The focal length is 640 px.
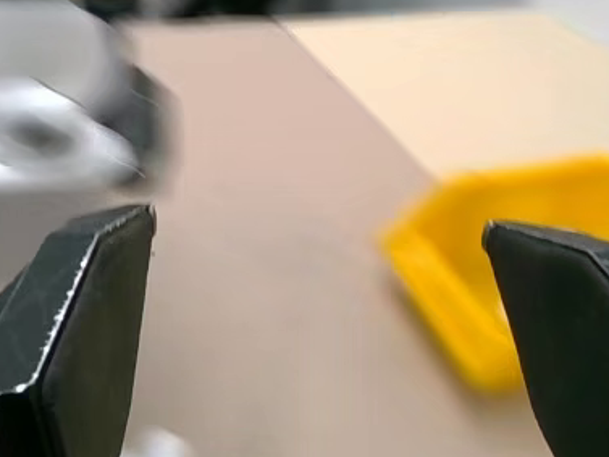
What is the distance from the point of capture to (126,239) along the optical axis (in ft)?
0.268

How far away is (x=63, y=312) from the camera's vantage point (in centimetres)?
6.4

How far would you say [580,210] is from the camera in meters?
0.417

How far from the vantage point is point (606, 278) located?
73 mm

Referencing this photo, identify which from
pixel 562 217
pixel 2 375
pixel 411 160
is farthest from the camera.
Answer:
pixel 411 160

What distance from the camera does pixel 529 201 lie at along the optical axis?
0.395 meters

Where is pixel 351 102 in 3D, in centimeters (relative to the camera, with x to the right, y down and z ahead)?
(4.6, -12.5, 63.2)

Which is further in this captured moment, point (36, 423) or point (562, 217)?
point (562, 217)

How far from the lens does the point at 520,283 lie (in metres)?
0.093

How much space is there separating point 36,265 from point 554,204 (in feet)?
1.260

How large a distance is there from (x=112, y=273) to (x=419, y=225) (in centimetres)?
31.4

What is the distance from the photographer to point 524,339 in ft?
0.305

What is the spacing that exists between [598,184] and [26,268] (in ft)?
1.337

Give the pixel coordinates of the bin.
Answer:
[482,307]

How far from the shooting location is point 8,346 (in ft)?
0.197

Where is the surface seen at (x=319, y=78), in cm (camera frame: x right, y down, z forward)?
(1.5, -16.0, 67.5)

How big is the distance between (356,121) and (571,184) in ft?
0.785

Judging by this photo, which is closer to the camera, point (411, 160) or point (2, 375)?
point (2, 375)
